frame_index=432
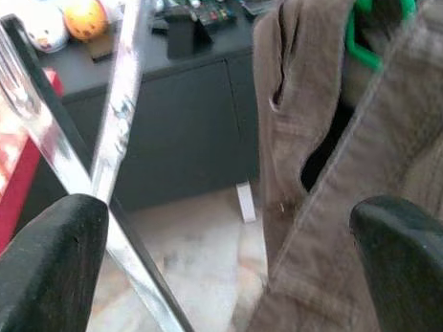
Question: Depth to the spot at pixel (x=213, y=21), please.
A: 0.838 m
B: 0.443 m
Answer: A: 0.838 m

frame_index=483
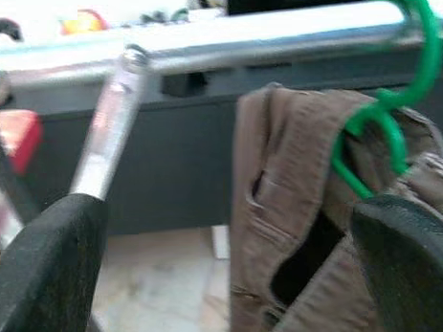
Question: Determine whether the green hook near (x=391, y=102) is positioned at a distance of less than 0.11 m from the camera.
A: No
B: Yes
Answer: A: No

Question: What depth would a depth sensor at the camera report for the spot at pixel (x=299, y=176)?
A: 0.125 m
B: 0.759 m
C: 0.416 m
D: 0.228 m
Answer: D: 0.228 m

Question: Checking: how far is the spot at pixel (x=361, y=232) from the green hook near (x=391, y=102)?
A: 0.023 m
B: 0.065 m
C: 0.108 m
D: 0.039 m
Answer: C: 0.108 m

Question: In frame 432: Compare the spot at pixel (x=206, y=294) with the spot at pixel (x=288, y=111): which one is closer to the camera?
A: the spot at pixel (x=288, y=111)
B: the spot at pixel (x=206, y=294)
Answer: A: the spot at pixel (x=288, y=111)

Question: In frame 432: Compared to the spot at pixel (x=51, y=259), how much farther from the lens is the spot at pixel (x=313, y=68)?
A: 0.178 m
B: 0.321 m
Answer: A: 0.178 m

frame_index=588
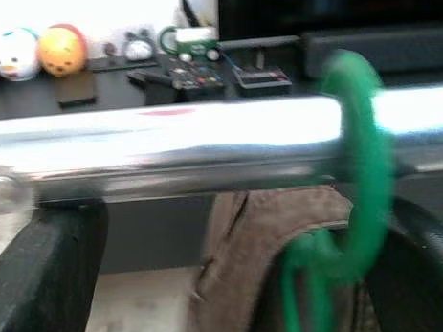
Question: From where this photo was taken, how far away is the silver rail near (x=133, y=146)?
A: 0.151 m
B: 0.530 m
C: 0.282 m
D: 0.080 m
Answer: D: 0.080 m

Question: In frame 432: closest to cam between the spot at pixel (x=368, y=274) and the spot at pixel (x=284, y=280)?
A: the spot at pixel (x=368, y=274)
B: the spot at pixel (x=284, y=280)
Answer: A: the spot at pixel (x=368, y=274)

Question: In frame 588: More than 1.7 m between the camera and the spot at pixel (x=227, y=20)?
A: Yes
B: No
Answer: B: No

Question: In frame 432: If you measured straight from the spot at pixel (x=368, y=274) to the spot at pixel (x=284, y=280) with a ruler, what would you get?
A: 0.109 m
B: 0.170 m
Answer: A: 0.109 m

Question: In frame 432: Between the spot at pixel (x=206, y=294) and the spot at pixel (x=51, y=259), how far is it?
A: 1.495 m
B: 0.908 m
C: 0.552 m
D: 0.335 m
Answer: B: 0.908 m

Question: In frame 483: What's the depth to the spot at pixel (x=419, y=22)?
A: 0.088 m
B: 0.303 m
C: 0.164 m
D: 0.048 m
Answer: C: 0.164 m

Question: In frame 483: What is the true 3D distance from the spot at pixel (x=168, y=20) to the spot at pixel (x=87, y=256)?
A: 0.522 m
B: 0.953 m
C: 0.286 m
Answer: B: 0.953 m

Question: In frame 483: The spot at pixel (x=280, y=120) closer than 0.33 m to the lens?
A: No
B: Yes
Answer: B: Yes

